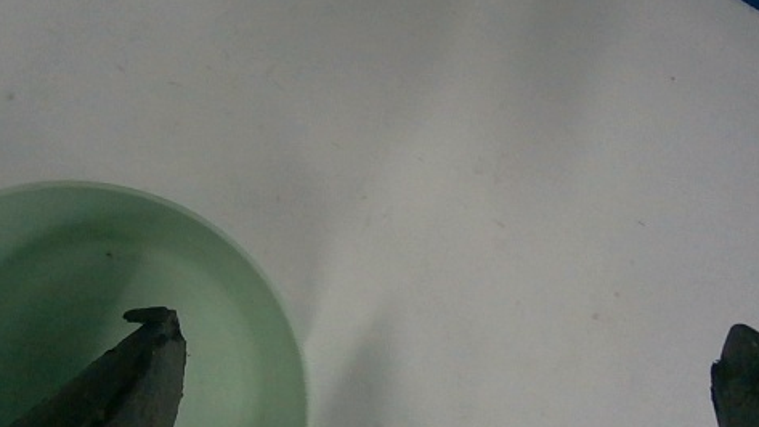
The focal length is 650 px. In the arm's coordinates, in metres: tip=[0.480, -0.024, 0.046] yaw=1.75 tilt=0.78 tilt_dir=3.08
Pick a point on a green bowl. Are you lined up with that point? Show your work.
Green bowl: pixel (31, 275)
Where the gripper would land, going straight down: (346, 336)
Offset right in the image ≈ -0.094 m
Offset up in the image ≈ 0.016 m
Image right, in the arm's axes = (cos(yaw), sin(yaw)) = (cos(1.75), sin(1.75)) = (-0.178, 0.984)
Image up, in the arm's axes = (-sin(yaw), cos(yaw)) = (-0.984, -0.178)
Move = offset right * image right + offset up * image up = -0.094 * (-0.178, 0.984) + 0.016 * (-0.984, -0.178) = (0.001, -0.095) m
Target = tip + move = (0.480, -0.024) + (0.001, -0.095) = (0.481, -0.119) m
Length of the move = sqrt(0.001^2 + (-0.095)^2) = 0.095 m
Lined up (within 0.02 m)? 0.095 >= 0.02, so no
